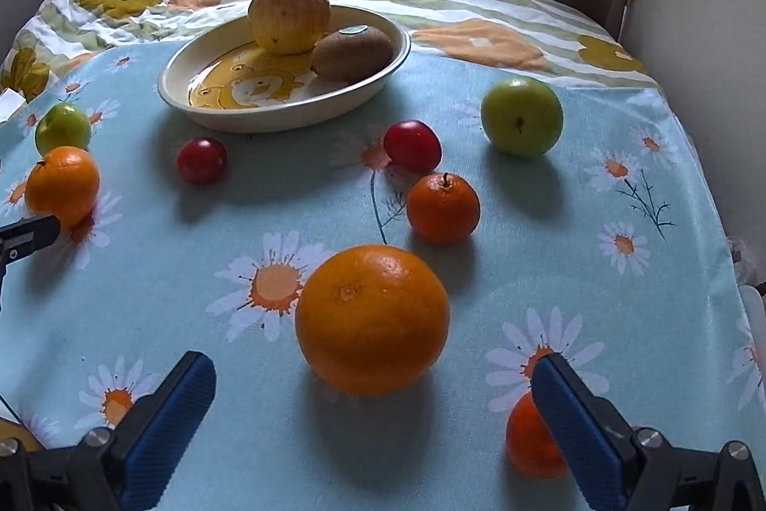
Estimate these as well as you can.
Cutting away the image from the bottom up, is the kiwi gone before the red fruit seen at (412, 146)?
no
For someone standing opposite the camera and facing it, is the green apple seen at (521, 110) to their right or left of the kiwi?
left
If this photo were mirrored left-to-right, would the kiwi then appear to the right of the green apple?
yes
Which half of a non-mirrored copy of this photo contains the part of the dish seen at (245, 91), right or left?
left
